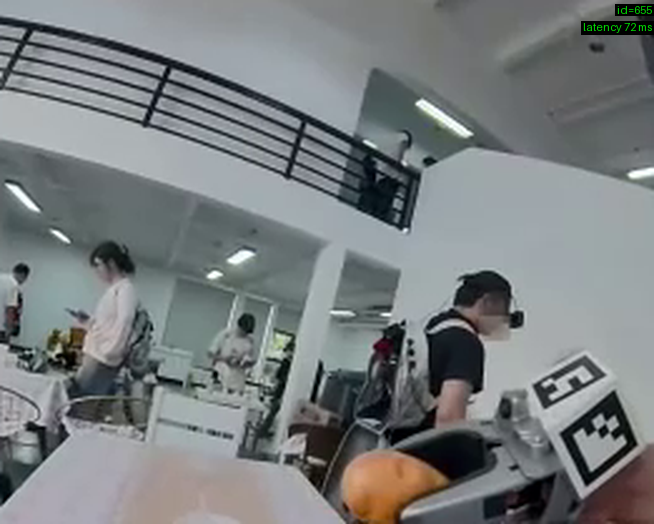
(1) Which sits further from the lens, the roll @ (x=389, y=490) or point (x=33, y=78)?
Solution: Looks like point (x=33, y=78).
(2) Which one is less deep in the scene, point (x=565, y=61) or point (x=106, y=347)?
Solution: Point (x=106, y=347) sits closer.
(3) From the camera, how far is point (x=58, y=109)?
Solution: Maybe 315cm.
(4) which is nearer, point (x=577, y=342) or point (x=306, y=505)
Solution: Point (x=306, y=505), by the look of it.
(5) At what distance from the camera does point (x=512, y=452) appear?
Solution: It's roughly 24cm from the lens.
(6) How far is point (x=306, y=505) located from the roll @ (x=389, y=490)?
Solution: About 72cm, straight-line.
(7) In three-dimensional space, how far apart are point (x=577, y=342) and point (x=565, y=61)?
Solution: Looks like 511cm.
